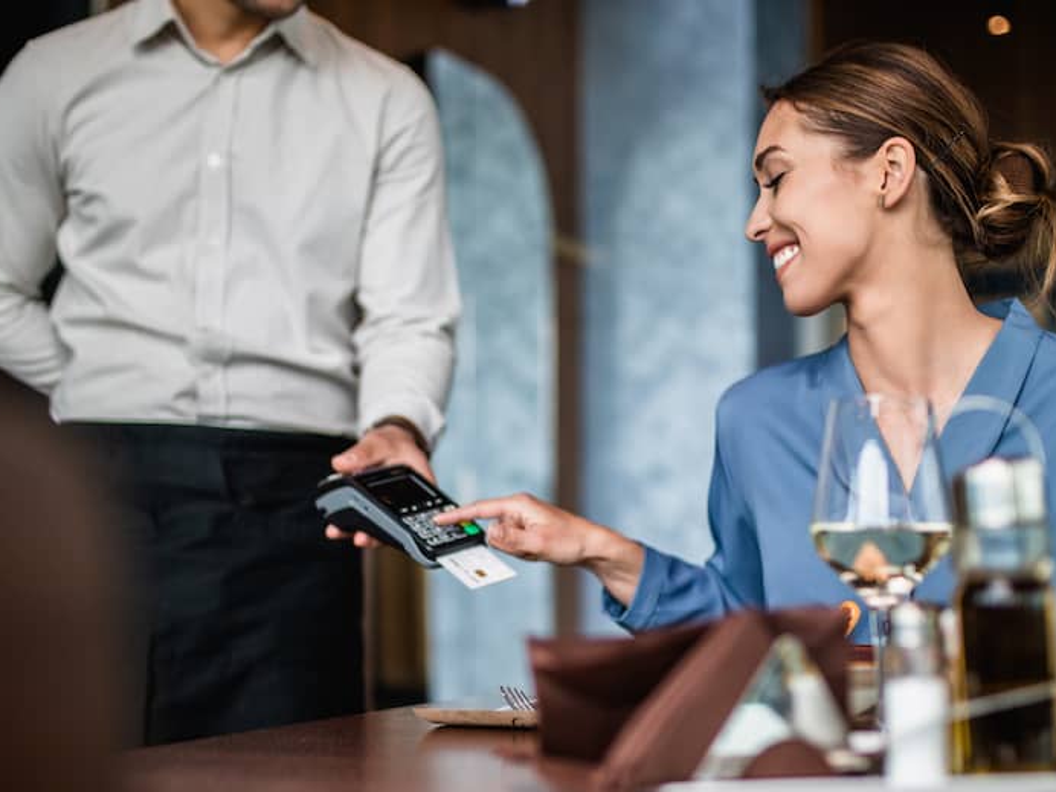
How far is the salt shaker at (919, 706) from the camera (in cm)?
79.8
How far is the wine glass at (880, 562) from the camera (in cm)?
101.3
